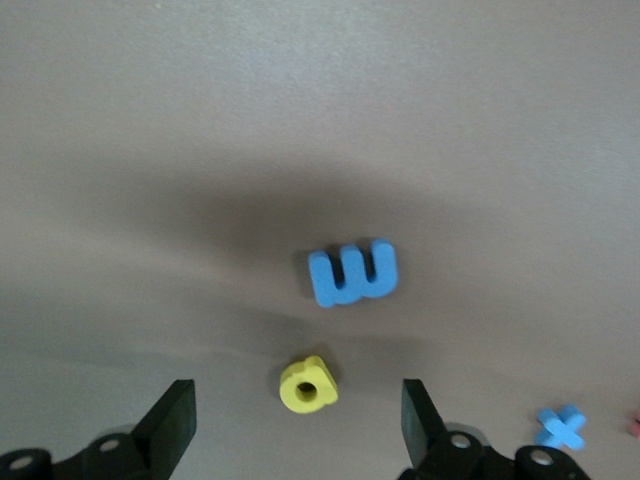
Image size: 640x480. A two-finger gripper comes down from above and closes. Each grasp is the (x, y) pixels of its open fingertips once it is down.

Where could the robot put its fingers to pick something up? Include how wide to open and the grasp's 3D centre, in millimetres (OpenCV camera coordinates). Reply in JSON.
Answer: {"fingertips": [[259, 388], [357, 378]], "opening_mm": 48, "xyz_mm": [-7, 68, 187]}

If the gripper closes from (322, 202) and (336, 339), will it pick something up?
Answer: Yes

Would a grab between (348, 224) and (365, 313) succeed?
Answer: Yes

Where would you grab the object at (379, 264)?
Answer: [[344, 222], [360, 317]]

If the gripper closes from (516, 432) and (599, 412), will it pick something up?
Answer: Yes

